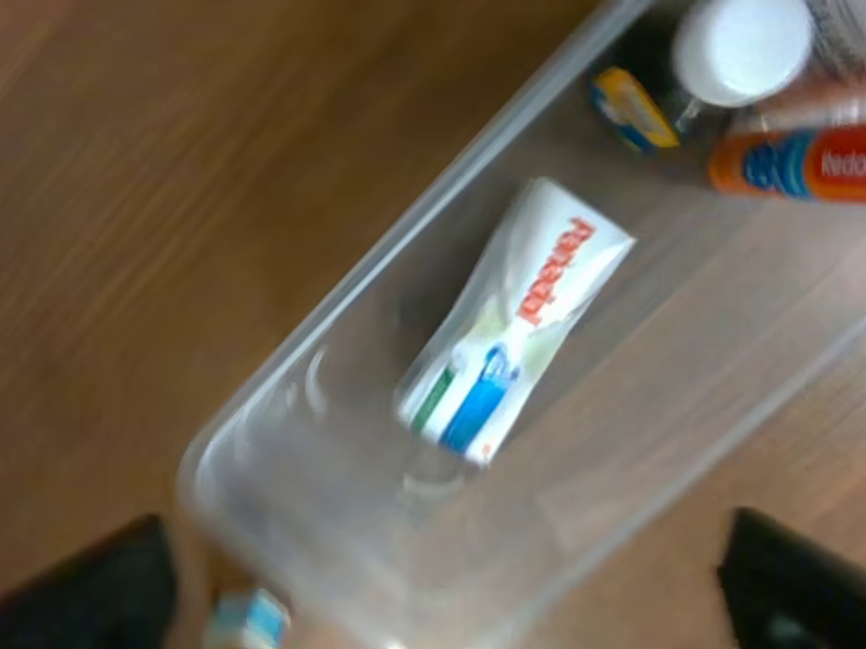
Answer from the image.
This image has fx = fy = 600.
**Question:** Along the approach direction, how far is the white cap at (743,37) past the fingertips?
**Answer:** approximately 10.8 centimetres

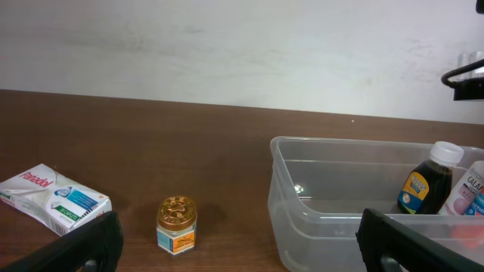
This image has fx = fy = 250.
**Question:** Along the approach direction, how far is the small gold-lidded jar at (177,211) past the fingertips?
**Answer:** approximately 11.7 centimetres

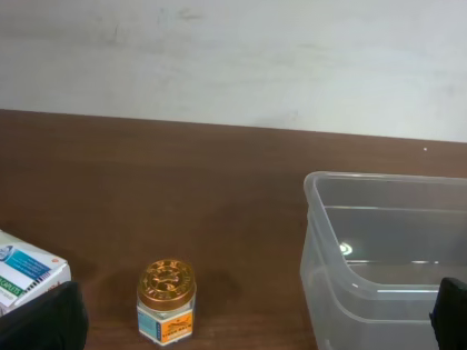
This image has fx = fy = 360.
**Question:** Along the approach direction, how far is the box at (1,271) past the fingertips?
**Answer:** approximately 12.8 centimetres

